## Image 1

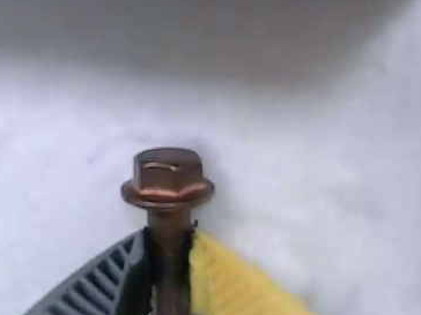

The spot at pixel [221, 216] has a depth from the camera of 0.128 meters.
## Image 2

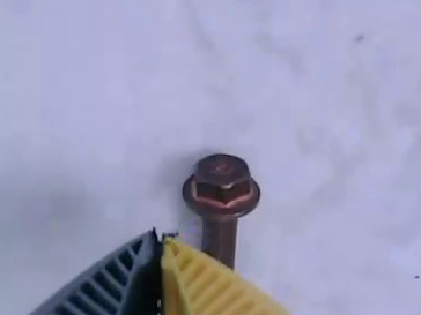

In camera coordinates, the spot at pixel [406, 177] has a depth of 0.156 meters.
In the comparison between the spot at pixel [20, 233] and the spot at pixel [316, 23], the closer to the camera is the spot at pixel [316, 23].
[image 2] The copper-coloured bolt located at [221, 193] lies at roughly 0.135 meters from the camera.
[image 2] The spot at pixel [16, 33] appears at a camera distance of 0.128 meters.
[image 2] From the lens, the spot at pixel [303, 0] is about 0.130 meters away.
